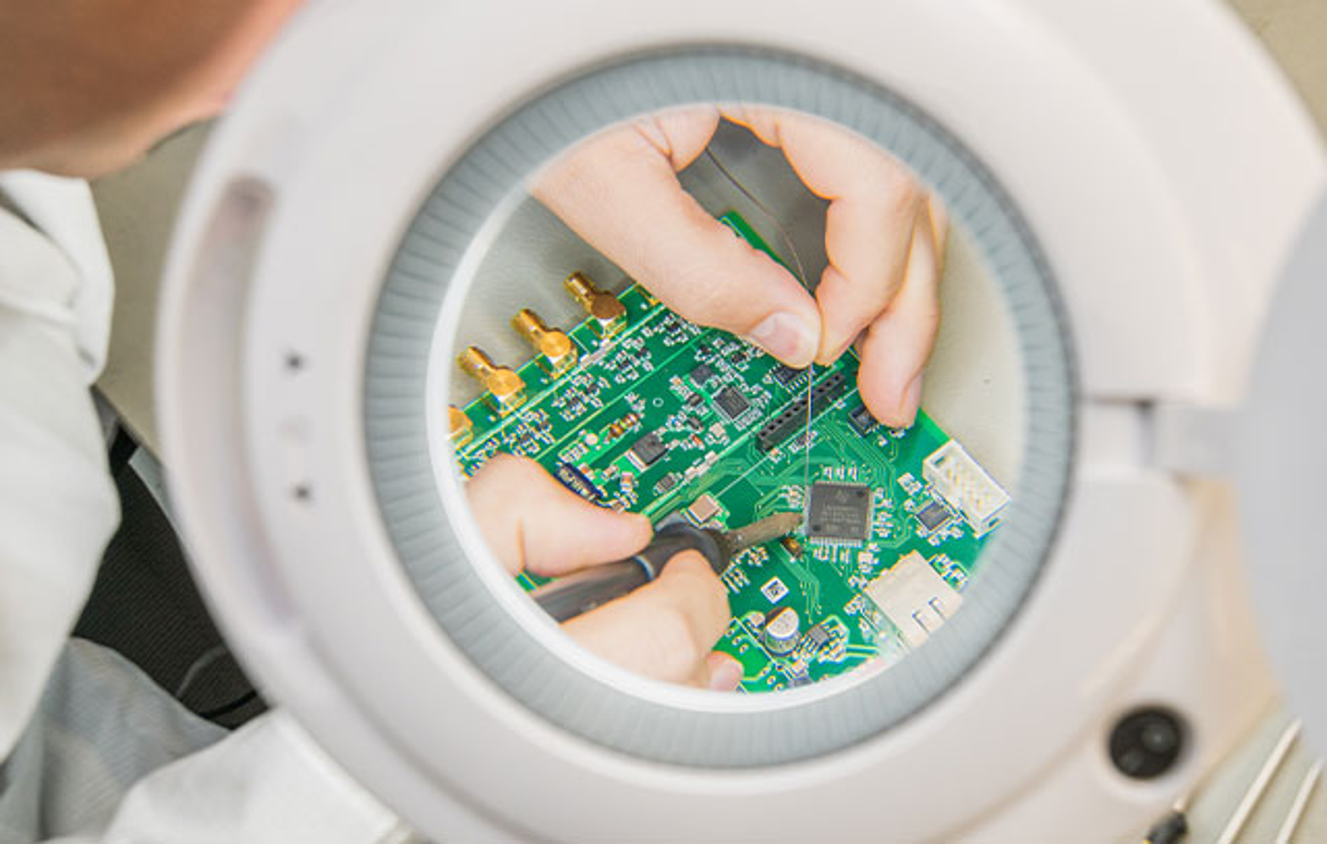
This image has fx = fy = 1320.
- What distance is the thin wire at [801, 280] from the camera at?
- Roughly 294 mm
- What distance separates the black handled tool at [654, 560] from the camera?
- Roughly 266 mm
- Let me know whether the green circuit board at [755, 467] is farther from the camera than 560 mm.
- No
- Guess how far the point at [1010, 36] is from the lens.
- Roughly 175 mm
